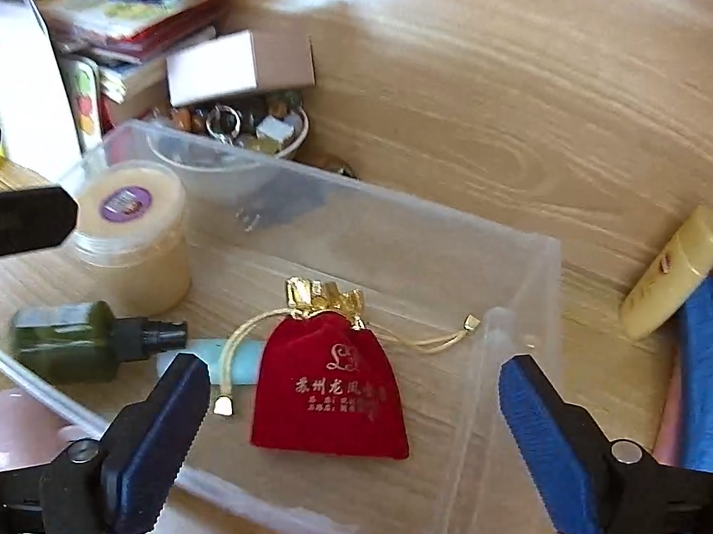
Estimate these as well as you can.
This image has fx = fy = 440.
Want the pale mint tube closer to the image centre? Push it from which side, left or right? left
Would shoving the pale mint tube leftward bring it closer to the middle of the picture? no
